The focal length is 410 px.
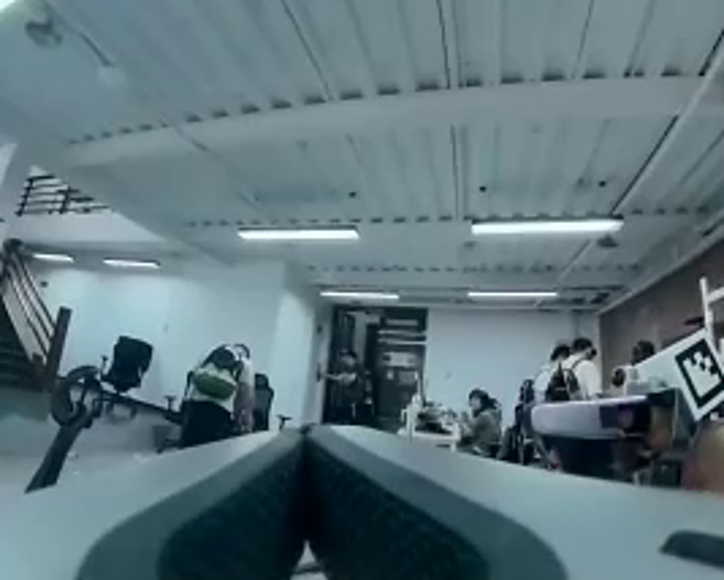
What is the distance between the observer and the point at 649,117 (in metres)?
3.414

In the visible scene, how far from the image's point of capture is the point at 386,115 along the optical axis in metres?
3.447

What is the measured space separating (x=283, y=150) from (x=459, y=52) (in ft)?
7.420

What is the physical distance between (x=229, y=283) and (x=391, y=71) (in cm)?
540.5

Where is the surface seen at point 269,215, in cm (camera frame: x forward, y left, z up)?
(624.9, 143.6, 116.2)

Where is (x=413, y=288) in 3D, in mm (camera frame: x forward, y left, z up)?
(8012, -996, 17)

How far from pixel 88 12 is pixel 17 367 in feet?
22.747

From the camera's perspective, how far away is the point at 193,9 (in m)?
2.419

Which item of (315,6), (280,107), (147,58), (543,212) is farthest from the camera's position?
(543,212)

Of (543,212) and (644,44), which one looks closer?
(644,44)

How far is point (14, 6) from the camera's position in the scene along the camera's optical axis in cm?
210.4

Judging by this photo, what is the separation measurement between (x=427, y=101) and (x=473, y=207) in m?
2.463

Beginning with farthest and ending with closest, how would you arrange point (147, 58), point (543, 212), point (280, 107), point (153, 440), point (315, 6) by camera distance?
point (153, 440) → point (543, 212) → point (280, 107) → point (147, 58) → point (315, 6)

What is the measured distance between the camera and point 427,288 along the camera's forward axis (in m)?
7.989

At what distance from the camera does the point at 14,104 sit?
11.161ft

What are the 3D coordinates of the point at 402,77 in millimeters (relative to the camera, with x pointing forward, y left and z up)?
(3168, -381, 1764)

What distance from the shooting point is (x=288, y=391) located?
7.998 m

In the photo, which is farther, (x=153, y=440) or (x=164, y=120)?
(x=153, y=440)

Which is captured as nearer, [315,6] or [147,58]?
[315,6]

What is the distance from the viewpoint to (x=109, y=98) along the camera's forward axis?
343.5 centimetres

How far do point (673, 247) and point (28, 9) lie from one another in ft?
29.132

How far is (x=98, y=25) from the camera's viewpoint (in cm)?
246.8

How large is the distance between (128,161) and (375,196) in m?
3.348
